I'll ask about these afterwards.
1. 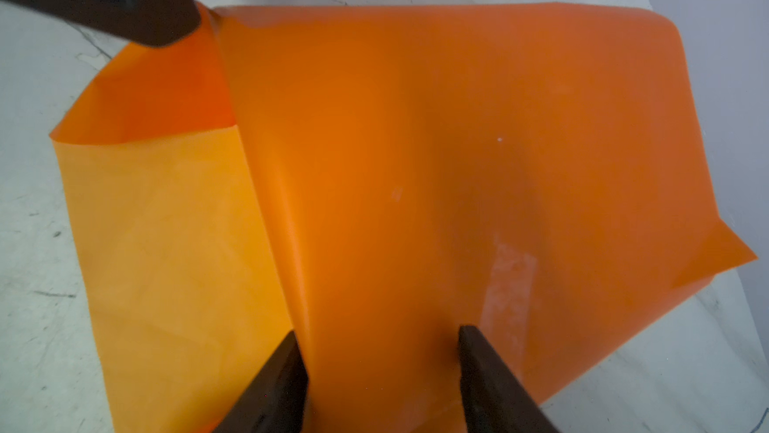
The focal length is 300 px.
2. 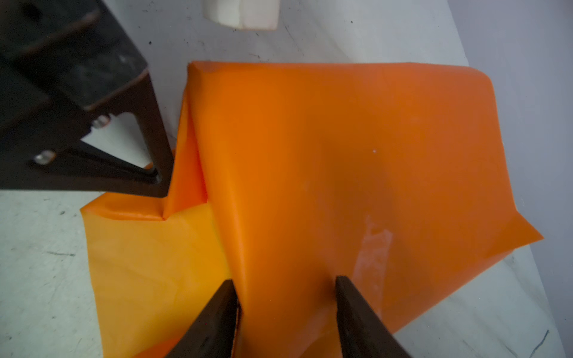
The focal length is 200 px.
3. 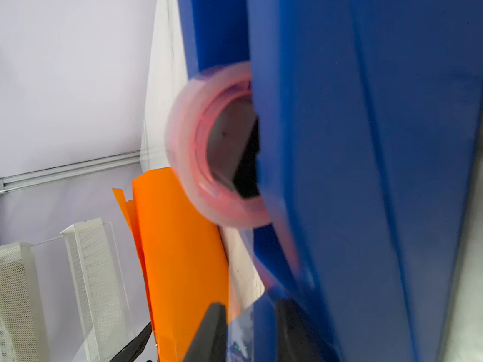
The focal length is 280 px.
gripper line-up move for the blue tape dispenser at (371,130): right: 27 millimetres, then up: 65 millimetres
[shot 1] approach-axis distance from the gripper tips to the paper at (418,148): 25 millimetres
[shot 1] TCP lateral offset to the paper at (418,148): right: 14 millimetres
